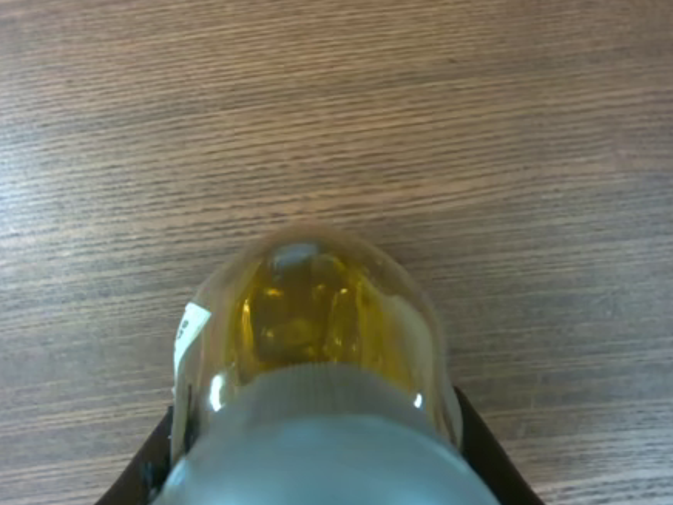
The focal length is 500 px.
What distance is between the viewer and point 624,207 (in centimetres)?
20.4

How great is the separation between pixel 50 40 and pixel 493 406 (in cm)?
23.6

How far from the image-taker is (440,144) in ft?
0.67

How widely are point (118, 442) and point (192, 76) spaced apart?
0.15 m

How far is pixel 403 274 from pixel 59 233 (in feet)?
0.46

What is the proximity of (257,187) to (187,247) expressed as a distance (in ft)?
0.12

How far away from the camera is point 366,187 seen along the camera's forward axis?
0.669 feet

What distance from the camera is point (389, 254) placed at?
204 mm

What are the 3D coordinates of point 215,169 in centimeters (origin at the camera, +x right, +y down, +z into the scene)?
(-4.9, -3.4, 20.4)

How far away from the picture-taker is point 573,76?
0.20 m

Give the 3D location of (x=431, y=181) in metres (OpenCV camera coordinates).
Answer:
(0.039, -0.029, 0.204)

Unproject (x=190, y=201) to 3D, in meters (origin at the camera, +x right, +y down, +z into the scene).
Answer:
(-0.059, -0.021, 0.204)

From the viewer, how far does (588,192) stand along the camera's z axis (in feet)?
0.67

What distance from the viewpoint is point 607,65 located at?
20.4cm

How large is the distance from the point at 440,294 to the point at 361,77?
9.4cm

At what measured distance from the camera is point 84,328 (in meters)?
0.20

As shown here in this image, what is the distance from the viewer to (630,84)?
0.669ft

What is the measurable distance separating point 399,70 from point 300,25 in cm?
4.5
